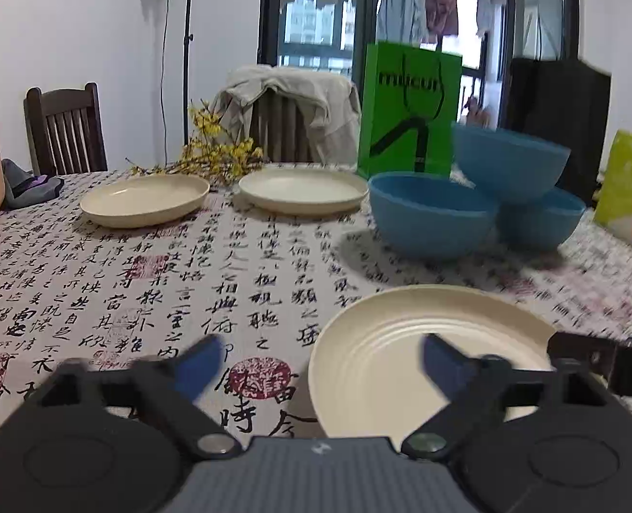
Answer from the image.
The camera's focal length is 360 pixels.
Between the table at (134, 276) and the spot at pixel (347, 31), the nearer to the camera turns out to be the table at (134, 276).
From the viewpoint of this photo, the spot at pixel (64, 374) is 7.5 cm away.
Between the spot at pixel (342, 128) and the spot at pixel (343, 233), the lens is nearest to the spot at pixel (343, 233).
